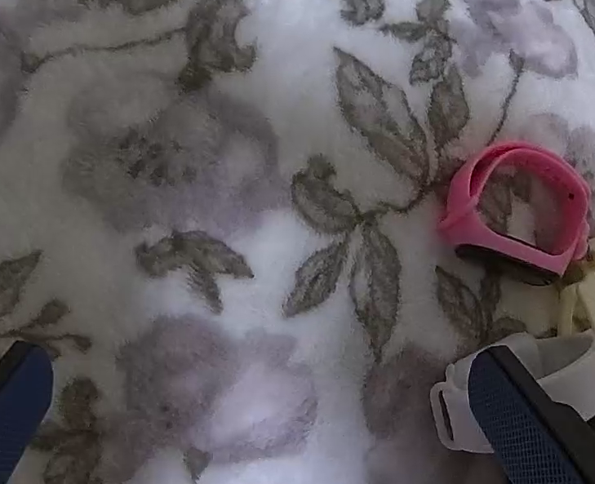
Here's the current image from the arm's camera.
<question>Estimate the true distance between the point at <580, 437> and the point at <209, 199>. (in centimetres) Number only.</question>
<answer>12.5</answer>
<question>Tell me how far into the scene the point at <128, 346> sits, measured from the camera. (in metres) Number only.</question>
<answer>0.146</answer>
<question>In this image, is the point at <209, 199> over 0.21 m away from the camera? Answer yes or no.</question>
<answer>No.</answer>
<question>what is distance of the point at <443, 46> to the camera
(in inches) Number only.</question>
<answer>7.4</answer>
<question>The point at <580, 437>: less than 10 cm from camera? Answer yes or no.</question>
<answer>Yes.</answer>
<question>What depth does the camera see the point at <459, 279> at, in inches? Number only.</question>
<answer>6.8</answer>
